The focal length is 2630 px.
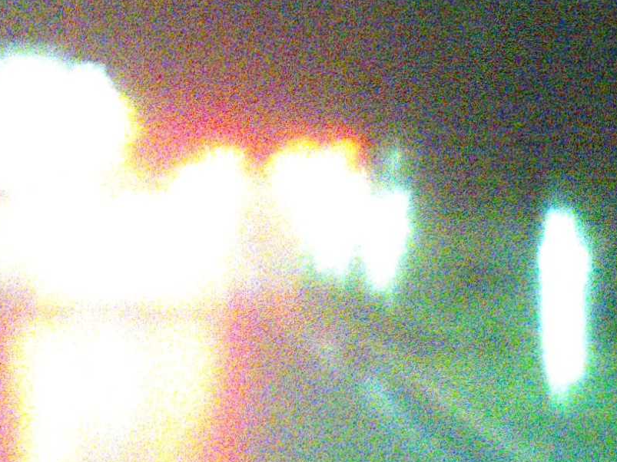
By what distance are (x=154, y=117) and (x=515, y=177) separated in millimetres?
34481

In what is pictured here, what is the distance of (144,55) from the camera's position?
74.8 metres

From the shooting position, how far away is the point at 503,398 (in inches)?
645

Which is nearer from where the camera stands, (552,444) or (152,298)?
(552,444)

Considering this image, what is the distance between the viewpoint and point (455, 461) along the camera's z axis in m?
13.8

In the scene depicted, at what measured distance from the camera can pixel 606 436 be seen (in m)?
14.2

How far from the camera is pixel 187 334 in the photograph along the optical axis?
77.7ft

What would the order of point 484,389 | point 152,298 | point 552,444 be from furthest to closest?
1. point 152,298
2. point 484,389
3. point 552,444

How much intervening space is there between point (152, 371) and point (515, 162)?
1856 centimetres

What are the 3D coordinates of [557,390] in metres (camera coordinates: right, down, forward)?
(1.56, 0.99, 16.54)

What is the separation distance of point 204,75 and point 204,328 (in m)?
51.5

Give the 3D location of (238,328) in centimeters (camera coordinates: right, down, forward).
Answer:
(-63, 88, 2371)

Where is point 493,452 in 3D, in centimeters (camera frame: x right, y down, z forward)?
(100, 119, 1428)

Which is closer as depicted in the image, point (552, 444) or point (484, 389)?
point (552, 444)

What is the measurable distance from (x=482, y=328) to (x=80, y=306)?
12.2 ft

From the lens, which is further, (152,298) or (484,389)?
(152,298)

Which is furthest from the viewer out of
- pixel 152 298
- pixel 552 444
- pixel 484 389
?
pixel 152 298

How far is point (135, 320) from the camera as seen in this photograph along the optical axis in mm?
23721

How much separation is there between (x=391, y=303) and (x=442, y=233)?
2.67 metres

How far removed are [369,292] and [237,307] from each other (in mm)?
5319

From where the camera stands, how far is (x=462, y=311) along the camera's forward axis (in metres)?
26.2

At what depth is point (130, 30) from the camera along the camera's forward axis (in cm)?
7469

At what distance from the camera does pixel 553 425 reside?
15030mm
